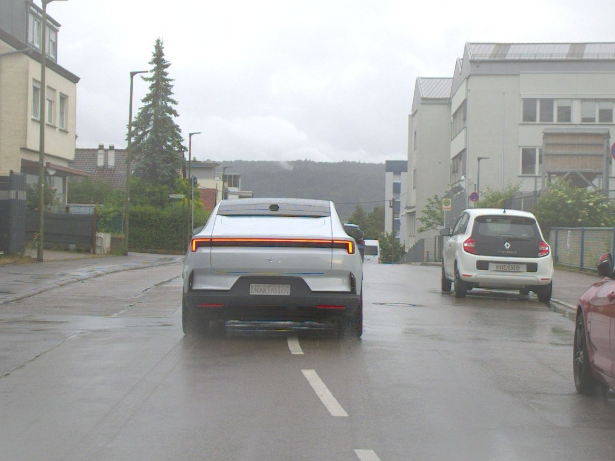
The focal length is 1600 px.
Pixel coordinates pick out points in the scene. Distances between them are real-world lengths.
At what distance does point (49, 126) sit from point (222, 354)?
40.7 meters

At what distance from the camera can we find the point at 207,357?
50.6 ft

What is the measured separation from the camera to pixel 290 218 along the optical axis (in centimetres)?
1698

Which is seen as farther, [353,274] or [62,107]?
[62,107]

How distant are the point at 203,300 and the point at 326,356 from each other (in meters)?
1.81

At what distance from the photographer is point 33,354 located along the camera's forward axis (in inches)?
603

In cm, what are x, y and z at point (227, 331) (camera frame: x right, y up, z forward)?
(-82, -103, 1654)

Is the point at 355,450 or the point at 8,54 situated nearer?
the point at 355,450

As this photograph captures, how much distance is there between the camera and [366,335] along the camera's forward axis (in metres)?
17.0

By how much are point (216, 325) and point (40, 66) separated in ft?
127

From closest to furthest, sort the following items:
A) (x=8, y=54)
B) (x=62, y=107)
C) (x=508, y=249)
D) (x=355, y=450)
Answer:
(x=355, y=450), (x=508, y=249), (x=8, y=54), (x=62, y=107)

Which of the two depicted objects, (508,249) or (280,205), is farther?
(508,249)

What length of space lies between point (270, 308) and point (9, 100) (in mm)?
39433

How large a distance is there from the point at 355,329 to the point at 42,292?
9.35 meters

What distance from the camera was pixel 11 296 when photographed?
75.4 ft

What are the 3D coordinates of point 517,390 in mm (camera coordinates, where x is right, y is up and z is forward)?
(1688, -1278, 12974)

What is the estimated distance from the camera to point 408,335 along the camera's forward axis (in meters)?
17.7

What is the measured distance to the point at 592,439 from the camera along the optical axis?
10509 millimetres

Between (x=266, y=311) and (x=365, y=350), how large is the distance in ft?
3.57

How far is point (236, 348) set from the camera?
16.3m

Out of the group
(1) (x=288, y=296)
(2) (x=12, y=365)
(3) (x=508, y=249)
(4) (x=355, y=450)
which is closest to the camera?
(4) (x=355, y=450)

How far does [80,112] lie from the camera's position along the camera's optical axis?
62.8m

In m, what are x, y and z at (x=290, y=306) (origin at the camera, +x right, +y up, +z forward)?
(-0.18, -0.77, 16.38)
